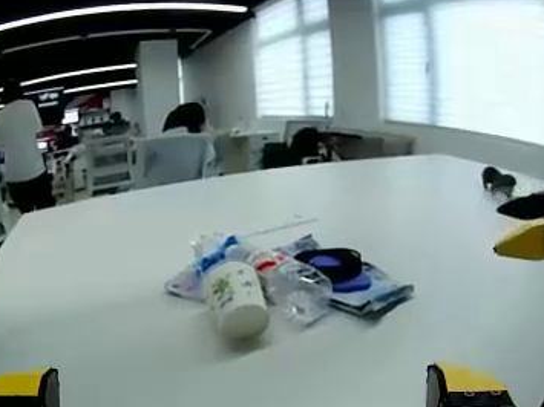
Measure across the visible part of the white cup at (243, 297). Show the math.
True size ≈ 6.0 cm
Opposite edges: (209, 307), (262, 292)
Size in the image = sqrt((262 - 209)^2 + (307 - 292)^2) = 55 px
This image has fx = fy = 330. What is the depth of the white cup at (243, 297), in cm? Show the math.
Depth = focal length * true size / size in the image = 330 * 6.0 / 55 = 36.0 cm
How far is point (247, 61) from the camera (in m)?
4.712
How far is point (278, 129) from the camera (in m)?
4.318
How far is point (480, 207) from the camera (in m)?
0.742
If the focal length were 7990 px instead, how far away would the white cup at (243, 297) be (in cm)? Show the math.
Depth = focal length * true size / size in the image = 7990 * 6.0 / 55 = 871.6 cm
